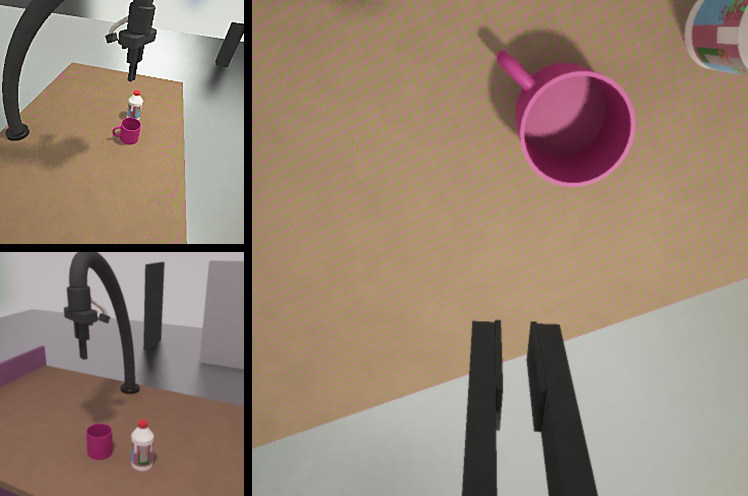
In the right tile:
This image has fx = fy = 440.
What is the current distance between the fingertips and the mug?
31.9cm
